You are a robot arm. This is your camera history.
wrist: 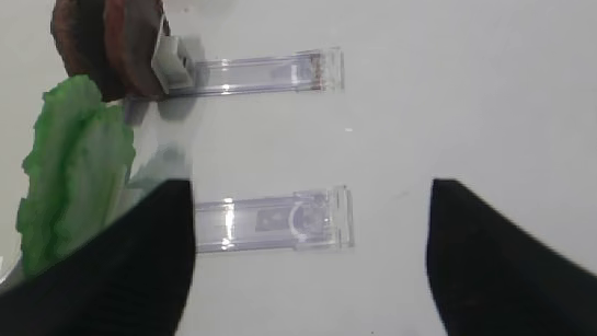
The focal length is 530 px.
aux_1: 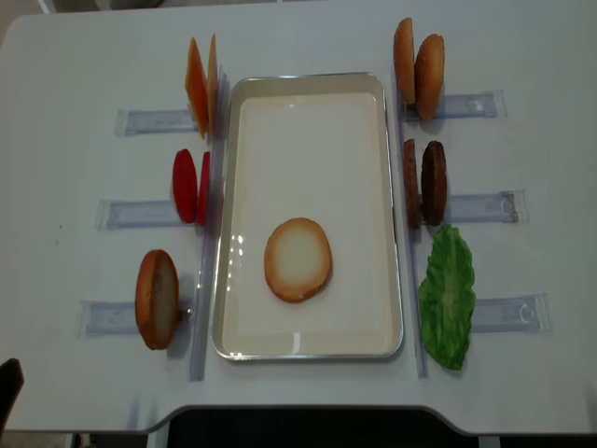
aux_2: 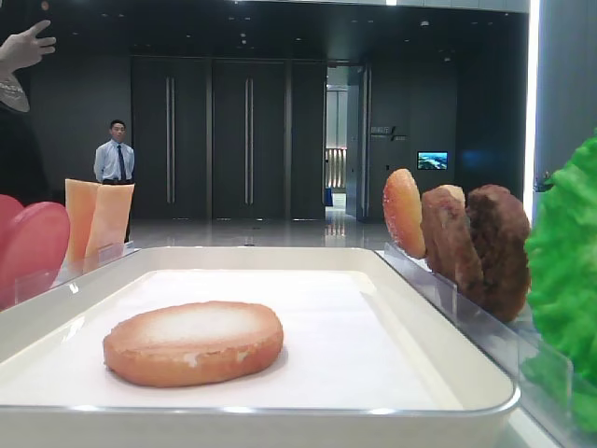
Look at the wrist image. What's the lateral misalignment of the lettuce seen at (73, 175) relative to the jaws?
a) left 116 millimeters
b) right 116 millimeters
a) left 116 millimeters
